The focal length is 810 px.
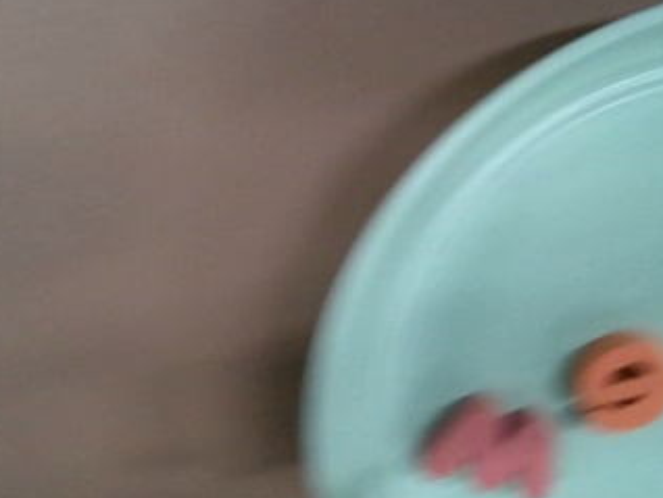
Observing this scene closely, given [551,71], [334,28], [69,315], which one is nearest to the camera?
[551,71]

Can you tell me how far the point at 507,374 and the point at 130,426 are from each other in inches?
3.84

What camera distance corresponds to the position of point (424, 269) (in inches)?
7.27

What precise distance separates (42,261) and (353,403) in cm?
8.0

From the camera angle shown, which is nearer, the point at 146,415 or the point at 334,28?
the point at 334,28

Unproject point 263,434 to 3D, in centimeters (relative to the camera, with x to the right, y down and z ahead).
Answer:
(-1.8, 4.9, 21.2)

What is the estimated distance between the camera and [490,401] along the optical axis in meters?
0.202

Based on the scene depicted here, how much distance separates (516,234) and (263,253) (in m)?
0.060

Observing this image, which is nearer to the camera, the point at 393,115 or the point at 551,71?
the point at 551,71

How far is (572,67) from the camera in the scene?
0.523ft

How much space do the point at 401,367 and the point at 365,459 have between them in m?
0.024

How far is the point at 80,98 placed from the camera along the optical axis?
0.595ft

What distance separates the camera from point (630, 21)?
15.4 cm

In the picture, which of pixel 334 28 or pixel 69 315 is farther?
pixel 69 315

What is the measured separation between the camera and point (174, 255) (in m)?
0.194

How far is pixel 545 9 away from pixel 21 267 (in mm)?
133

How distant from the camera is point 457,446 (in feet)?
0.658

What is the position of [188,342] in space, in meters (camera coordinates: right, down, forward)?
(-0.035, 0.023, 0.202)

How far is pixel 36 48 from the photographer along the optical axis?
178mm

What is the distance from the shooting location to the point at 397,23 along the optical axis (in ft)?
0.580

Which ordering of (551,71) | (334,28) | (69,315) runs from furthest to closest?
(69,315), (334,28), (551,71)

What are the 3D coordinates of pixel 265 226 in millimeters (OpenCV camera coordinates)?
(-15, -5, 192)
